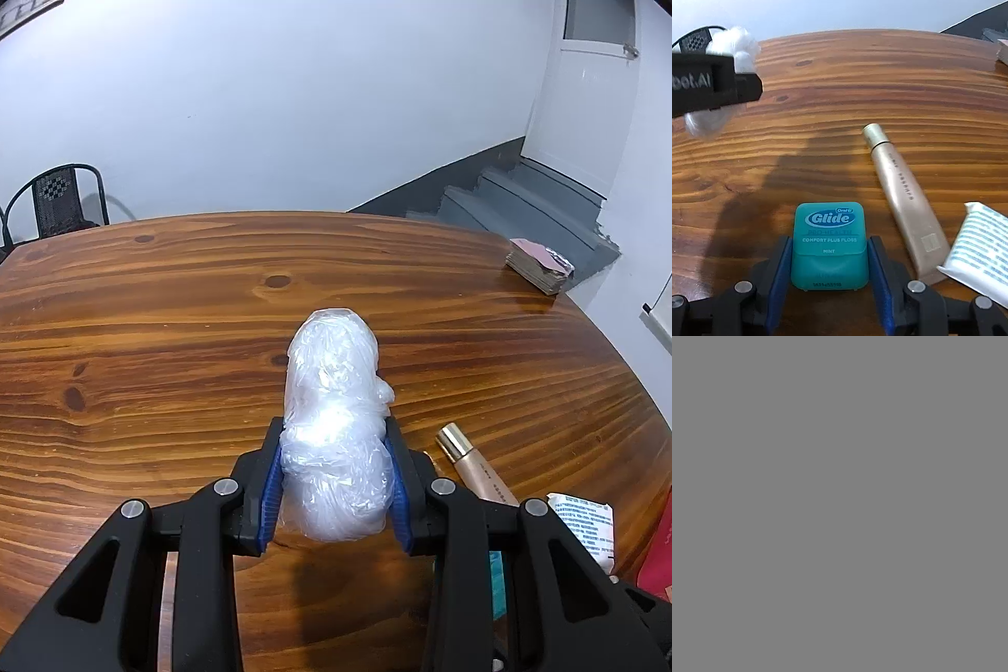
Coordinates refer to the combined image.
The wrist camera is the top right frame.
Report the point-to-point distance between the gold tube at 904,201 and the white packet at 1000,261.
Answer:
About 2.8 inches.
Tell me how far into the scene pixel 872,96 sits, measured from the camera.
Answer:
About 10.0 inches.
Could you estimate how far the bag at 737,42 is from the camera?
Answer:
About 4.8 inches.
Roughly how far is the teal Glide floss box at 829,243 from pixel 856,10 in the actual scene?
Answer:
About 64.8 inches.
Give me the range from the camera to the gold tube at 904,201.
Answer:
About 5.7 inches.
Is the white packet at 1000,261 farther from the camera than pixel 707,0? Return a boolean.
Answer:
False
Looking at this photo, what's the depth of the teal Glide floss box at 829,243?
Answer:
About 4.2 inches.
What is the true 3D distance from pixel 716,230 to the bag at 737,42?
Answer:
About 5.2 inches.
